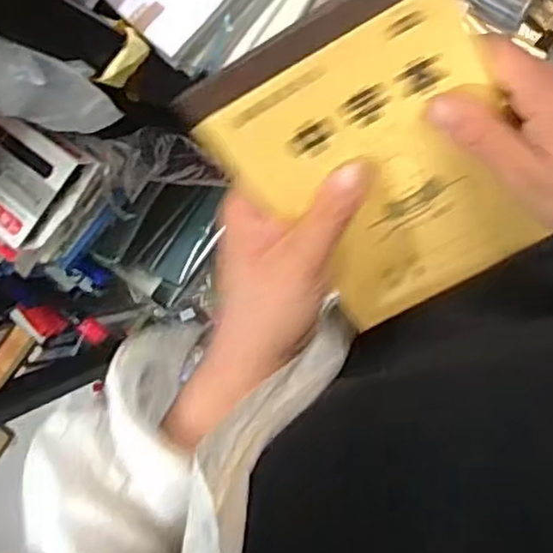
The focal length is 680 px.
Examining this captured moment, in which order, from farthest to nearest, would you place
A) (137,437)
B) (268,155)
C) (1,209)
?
(1,209) → (137,437) → (268,155)

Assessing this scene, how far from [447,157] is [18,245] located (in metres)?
0.279

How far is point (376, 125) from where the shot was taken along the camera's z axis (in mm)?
319

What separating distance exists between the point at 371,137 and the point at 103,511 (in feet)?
0.734

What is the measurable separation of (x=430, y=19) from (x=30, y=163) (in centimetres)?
27.4

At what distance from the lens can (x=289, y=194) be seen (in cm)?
33.8

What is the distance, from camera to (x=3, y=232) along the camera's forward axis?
45.7cm

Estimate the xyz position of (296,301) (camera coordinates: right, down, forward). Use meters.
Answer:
(0.011, 0.010, 0.339)

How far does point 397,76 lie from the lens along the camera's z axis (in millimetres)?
303

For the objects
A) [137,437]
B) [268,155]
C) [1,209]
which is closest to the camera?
[268,155]

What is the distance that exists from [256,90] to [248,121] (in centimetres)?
1.6

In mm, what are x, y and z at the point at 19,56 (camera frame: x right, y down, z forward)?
(-119, -105, 327)

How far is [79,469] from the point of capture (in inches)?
15.06

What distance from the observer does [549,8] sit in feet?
2.709

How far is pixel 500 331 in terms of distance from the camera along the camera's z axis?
1.241 ft

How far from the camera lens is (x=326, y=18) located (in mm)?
278

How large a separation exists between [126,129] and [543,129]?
273mm

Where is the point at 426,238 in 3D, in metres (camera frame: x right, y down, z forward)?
(0.084, -0.021, 0.371)

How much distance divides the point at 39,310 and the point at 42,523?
32.0cm

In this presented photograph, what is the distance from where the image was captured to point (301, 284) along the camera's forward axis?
335mm

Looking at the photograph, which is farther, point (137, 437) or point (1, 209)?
point (1, 209)

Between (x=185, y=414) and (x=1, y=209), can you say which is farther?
(x=1, y=209)
